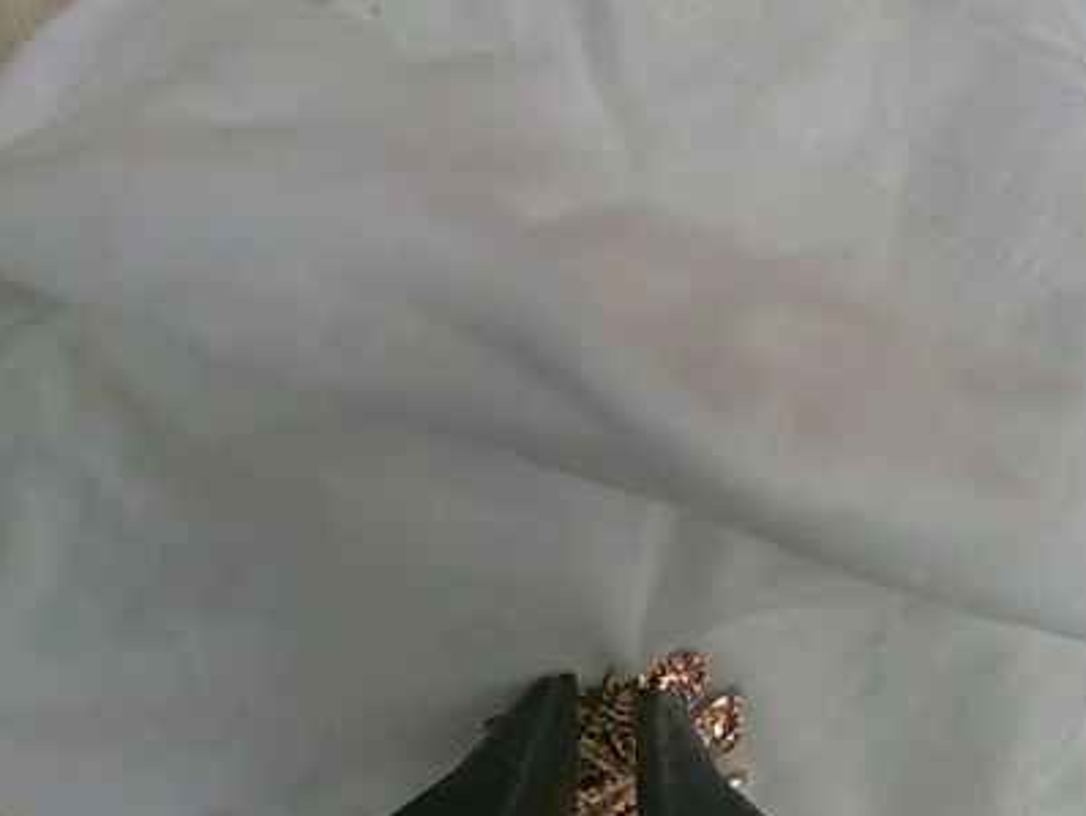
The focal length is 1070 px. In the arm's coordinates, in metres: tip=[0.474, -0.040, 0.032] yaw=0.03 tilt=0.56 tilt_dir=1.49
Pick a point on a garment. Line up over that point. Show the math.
Garment: pixel (934, 317)
Spot straight below the gripper: (602, 665)
Gap right in the image ≈ 0.034 m
Gap up in the image ≈ 0.056 m
Image right, in the arm's axes = (cos(yaw), sin(yaw)) = (cos(0.03), sin(0.03)) = (1.000, 0.030)
Image up, in the arm's axes = (-sin(yaw), cos(yaw)) = (-0.030, 1.000)
Move = gap right * image right + gap up * image up = 0.034 * (1.000, 0.030) + 0.056 * (-0.030, 1.000) = (0.032, 0.057) m
New position = tip + move = (0.474, -0.040) + (0.032, 0.057) = (0.506, 0.017) m
Length of the move = sqrt(0.032^2 + 0.057^2) = 0.065 m
Lined up already (within 0.02 m)? 0.065 >= 0.02, so no
